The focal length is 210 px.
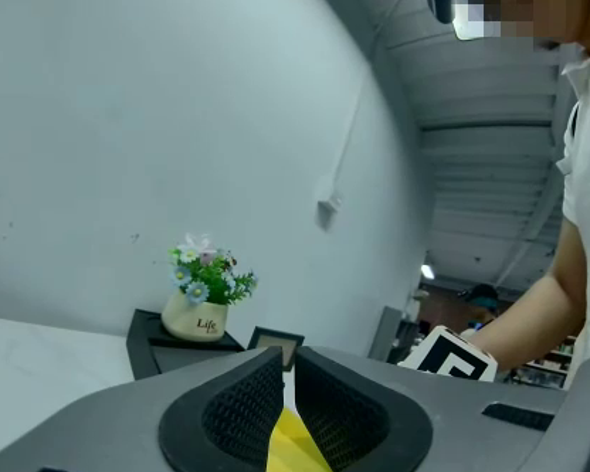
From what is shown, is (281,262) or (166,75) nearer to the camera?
(166,75)

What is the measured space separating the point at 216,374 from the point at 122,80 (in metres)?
0.537

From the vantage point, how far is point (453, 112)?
1340mm

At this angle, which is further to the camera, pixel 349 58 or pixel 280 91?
pixel 349 58

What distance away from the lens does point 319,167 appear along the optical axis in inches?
29.65

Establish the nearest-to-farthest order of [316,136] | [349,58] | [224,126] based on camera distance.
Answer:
[224,126] < [316,136] < [349,58]

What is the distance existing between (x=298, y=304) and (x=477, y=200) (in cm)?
272.8

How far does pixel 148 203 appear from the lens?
38.5 centimetres

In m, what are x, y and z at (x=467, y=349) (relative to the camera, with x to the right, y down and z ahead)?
(0.157, 0.101, 0.150)

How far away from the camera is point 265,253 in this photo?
2.045ft

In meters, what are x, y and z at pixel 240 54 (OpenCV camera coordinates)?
(-0.142, -0.495, 0.473)

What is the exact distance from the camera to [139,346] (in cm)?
28.5

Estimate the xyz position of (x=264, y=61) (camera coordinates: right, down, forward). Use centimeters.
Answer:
(-8.4, -51.4, 52.9)

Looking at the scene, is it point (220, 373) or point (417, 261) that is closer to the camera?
point (220, 373)

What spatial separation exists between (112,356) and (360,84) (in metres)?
1.316

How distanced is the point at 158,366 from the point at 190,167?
396 millimetres

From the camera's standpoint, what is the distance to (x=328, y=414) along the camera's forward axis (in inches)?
2.93

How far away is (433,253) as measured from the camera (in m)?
3.843

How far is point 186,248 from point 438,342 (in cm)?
37.0

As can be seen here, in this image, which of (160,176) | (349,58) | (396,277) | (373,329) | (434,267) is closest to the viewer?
(160,176)

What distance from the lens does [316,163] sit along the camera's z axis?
74.0 cm

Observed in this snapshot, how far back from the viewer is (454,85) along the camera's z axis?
113.9 cm

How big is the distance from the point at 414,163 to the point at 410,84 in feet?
2.016
